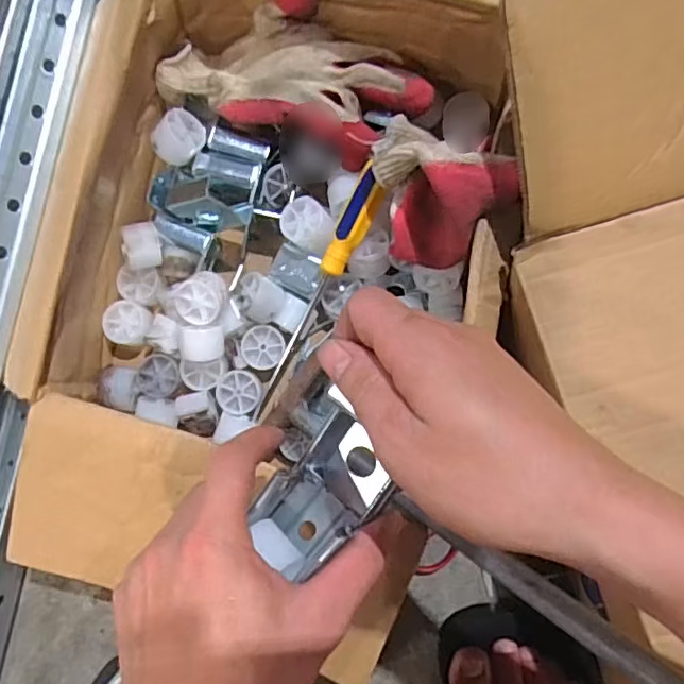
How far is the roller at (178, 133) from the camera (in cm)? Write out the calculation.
Endpoints: (194, 115), (161, 161)
Actual span ≈ 4.3 cm
Span in the image = √((194 - 161)² + (161 - 115)²) = 57 px
Focal length ≈ 620 px
Distance from the camera = focal length · actual span / span in the image = 620 · 4.3 / 57 = 46.8 cm
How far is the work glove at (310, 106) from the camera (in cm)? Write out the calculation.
Endpoints: (156, 70), (431, 102)
Actual span ≈ 20.6 cm
Span in the image = √((431 - 156)² + (102 - 70)²) = 277 px
Distance from the camera = focal length · actual span / span in the image = 620 · 20.6 / 277 = 46.1 cm
